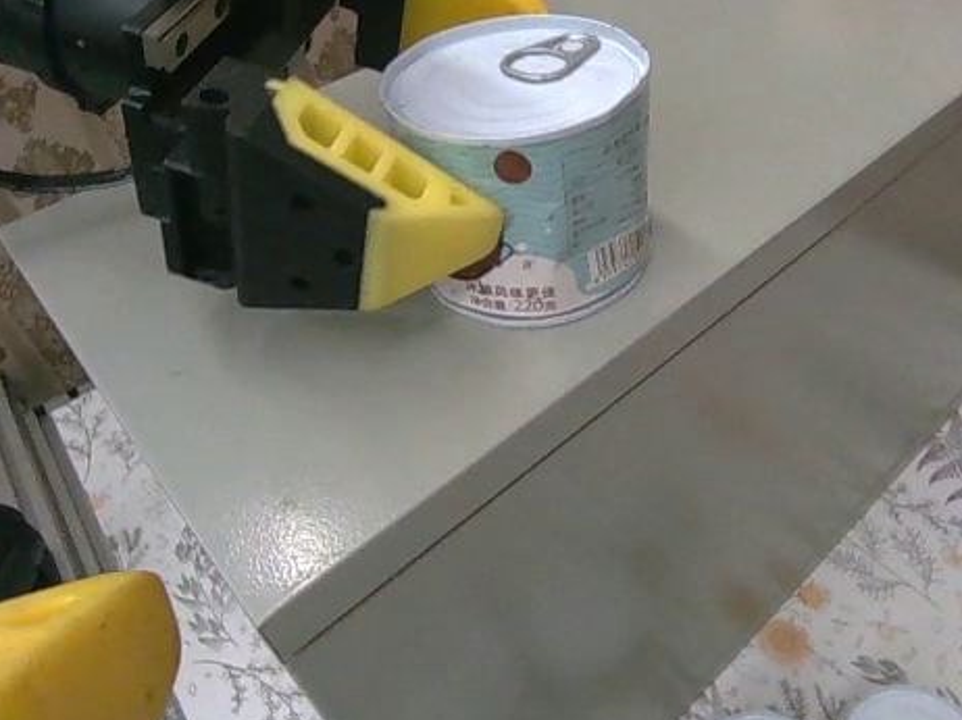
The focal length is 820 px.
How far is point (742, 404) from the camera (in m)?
0.311
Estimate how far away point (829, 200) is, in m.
0.278
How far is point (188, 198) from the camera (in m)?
0.206
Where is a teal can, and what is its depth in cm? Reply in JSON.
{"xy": [544, 152], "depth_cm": 20.3}
